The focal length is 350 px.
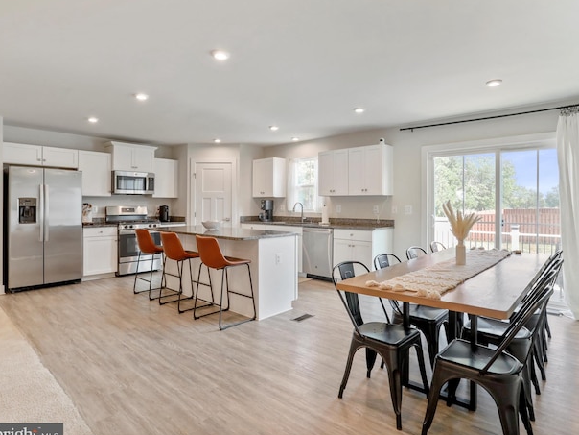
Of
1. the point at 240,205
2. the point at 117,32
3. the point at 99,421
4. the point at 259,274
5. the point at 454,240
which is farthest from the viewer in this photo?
the point at 240,205

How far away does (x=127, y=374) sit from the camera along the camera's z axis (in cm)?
262

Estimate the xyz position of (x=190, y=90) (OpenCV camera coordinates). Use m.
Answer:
(-1.06, -1.36, 3.78)

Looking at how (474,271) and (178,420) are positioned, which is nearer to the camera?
(178,420)

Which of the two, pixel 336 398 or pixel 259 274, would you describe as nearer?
pixel 336 398

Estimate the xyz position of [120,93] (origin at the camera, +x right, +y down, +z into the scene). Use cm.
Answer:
(-185, -136, 388)

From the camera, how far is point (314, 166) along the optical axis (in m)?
6.64

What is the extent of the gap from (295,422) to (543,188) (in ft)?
13.5

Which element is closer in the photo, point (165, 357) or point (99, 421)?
point (99, 421)

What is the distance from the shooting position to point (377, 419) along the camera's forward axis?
2.04m

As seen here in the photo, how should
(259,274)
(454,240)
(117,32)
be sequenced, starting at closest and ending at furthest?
(117,32) < (259,274) < (454,240)

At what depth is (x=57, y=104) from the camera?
4272mm

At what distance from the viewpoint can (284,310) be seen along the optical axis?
410cm

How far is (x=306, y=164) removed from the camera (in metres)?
6.76

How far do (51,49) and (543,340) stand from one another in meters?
4.51

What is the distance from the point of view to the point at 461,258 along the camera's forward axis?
2.82 m

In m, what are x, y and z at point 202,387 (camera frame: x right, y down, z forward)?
(-0.60, 1.17, 2.42)

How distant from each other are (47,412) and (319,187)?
4741 millimetres

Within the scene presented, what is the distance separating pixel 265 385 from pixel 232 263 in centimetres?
142

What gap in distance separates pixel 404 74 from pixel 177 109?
2.83m

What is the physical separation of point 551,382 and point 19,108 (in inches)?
243

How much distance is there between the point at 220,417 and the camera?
209 cm

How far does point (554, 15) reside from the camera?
87.9 inches
